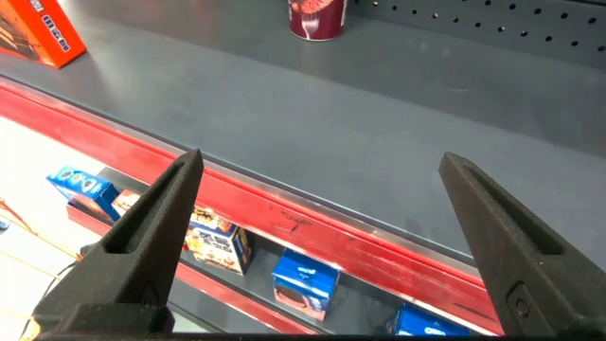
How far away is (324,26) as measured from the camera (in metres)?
0.38

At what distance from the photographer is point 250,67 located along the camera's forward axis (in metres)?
0.36

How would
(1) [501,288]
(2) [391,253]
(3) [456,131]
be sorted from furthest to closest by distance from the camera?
(3) [456,131] → (2) [391,253] → (1) [501,288]

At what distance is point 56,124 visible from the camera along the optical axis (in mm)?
312

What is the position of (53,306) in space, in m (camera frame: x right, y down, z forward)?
(-0.050, 0.027, 0.062)

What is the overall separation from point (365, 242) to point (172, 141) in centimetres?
19.2

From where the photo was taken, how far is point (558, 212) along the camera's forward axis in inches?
9.54

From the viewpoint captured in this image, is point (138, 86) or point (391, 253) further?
point (138, 86)

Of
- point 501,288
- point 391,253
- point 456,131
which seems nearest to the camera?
point 501,288

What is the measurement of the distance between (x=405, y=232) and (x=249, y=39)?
0.30 m

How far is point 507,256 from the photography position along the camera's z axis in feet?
0.28

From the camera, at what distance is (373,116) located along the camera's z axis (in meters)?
0.31

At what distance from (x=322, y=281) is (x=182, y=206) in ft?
1.32

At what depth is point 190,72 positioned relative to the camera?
349 mm

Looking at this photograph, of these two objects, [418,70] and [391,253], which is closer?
[391,253]

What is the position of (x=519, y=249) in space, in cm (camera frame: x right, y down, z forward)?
(5.6, 2.0, 7.9)

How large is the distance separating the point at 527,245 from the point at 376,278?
7.32 inches

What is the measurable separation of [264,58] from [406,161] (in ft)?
0.68

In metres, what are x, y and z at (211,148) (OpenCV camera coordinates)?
(-0.081, -0.020, 0.281)

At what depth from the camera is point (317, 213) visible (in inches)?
9.64

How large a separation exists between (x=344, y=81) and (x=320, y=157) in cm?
11.4

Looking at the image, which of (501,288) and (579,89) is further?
(579,89)

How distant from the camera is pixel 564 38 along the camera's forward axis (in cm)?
35.0
